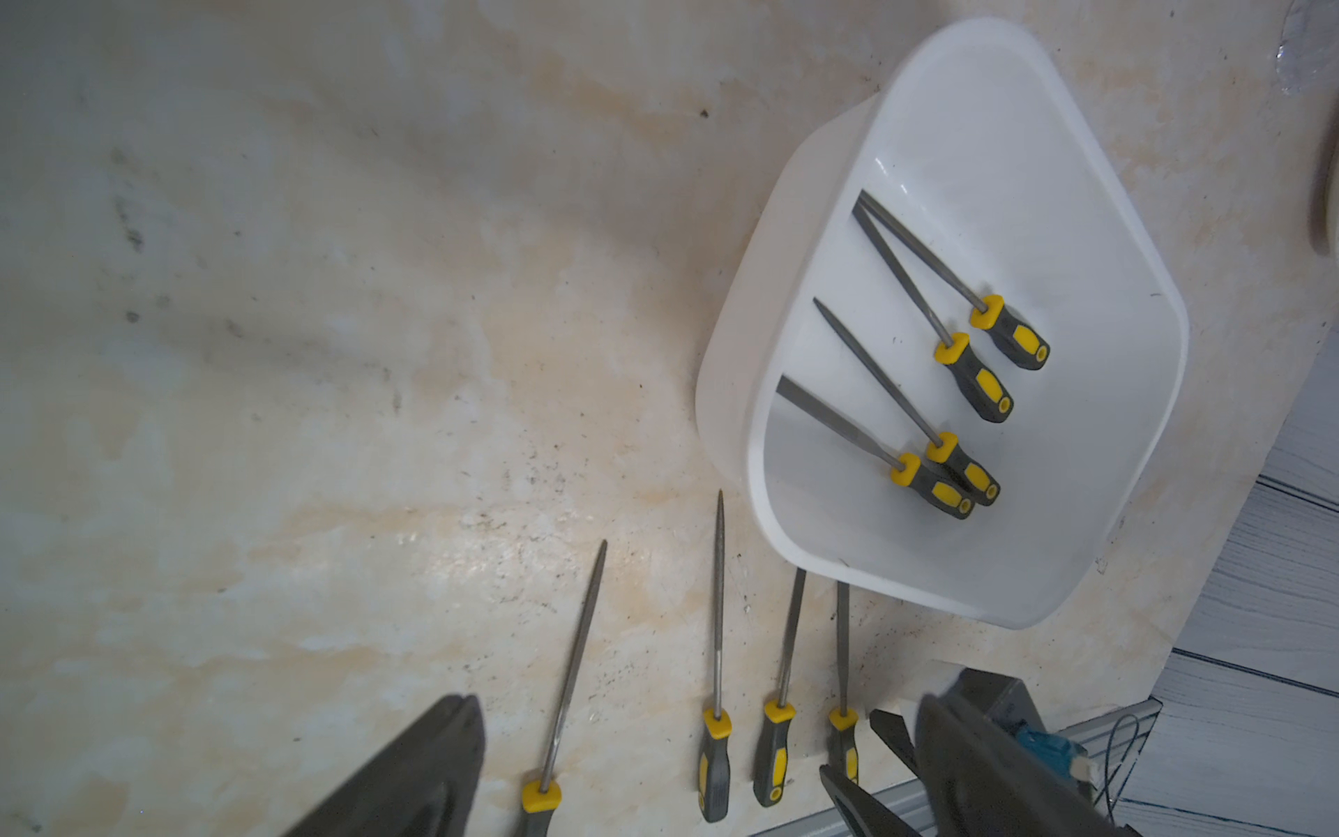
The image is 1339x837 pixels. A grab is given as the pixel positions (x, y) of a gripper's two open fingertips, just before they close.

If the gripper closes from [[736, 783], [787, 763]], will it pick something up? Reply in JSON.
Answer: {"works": true}

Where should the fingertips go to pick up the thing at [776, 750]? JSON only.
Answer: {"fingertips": [[742, 731], [804, 707]]}

